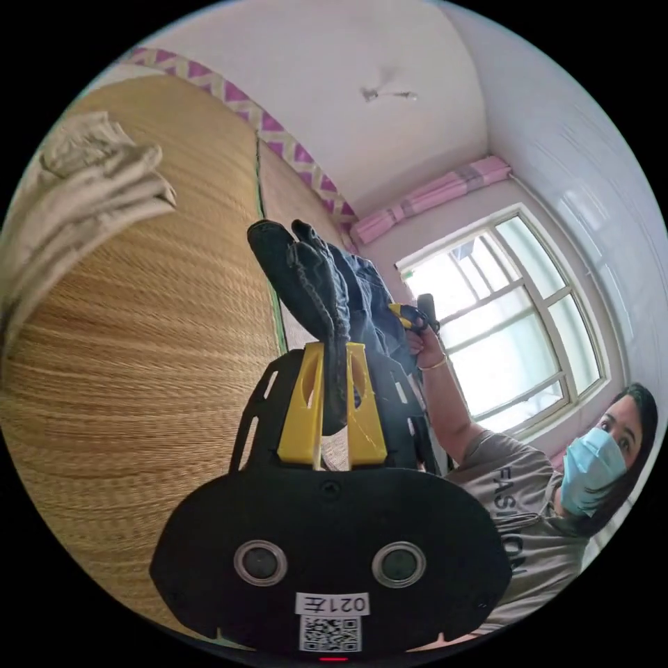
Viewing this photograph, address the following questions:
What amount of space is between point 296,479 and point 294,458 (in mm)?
13

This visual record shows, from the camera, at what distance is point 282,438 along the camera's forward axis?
6.6 cm

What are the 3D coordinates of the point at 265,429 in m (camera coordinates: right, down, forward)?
(-0.028, 0.035, 0.069)

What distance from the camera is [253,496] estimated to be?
1.68 inches

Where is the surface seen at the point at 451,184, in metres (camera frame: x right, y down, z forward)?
(1.204, -1.633, 1.455)

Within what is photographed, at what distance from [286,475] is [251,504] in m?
0.014

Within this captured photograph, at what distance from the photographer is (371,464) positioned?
0.061 m

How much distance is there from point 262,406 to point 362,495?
5.4cm

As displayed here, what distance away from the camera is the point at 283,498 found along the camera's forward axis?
43 mm

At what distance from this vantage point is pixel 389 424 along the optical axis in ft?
0.237

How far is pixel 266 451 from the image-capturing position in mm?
62

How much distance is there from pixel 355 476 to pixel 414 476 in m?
0.018

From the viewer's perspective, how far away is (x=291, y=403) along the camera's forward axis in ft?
0.262

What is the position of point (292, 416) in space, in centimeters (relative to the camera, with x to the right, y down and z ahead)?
(-1.8, 3.1, 7.5)

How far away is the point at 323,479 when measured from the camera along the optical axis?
0.049m

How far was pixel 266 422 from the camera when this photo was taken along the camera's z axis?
0.072 metres
